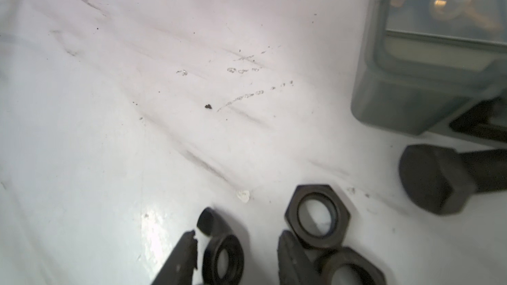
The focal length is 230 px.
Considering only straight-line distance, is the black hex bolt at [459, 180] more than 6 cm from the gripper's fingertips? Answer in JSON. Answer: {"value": true}
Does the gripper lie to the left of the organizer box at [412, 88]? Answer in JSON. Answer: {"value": true}
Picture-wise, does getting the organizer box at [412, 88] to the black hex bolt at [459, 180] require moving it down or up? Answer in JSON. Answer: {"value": "down"}
